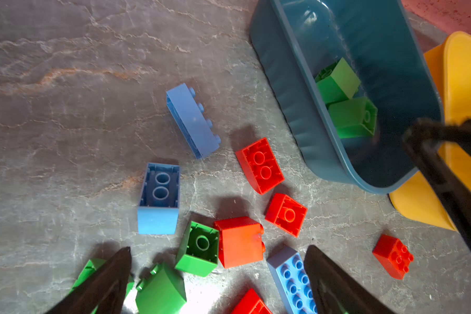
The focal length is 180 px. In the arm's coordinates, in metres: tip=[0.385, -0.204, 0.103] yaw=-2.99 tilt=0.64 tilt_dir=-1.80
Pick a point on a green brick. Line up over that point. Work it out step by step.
Green brick: pixel (197, 251)
Going straight down, the gripper lands at: (193, 222)
Error right in the picture ≈ 0.003 m
Error up in the picture ≈ -0.022 m
Picture right, in the arm's axes = (cos(yaw), sin(yaw)) = (cos(-2.99), sin(-2.99)) = (-0.989, -0.151)
Picture up, in the arm's axes = (-sin(yaw), cos(yaw)) = (0.151, -0.989)
Move = error right * picture right + error up * picture up = 0.003 * (-0.989, -0.151) + (-0.022) * (0.151, -0.989) = (-0.006, 0.021) m
New position = tip + move = (0.385, -0.204) + (-0.006, 0.021) = (0.379, -0.183) m
Distance to move = sqrt((-0.006)^2 + 0.021^2) = 0.022 m
Lined up to begin with (within 0.02 m)? 0.022 >= 0.02, so no
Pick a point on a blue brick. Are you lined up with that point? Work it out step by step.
Blue brick: pixel (203, 141)
Going straight down, the gripper lands at: (193, 222)
Error right in the picture ≈ 0.005 m
Error up in the picture ≈ 0.071 m
Picture right, in the arm's axes = (cos(yaw), sin(yaw)) = (cos(-2.99), sin(-2.99)) = (-0.989, -0.151)
Picture up, in the arm's axes = (-sin(yaw), cos(yaw)) = (0.151, -0.989)
Move = error right * picture right + error up * picture up = 0.005 * (-0.989, -0.151) + 0.071 * (0.151, -0.989) = (0.006, -0.071) m
New position = tip + move = (0.385, -0.204) + (0.006, -0.071) = (0.391, -0.275) m
Distance to move = sqrt(0.006^2 + (-0.071)^2) = 0.071 m
Lined up (within 0.02 m)? 0.071 >= 0.02, so no
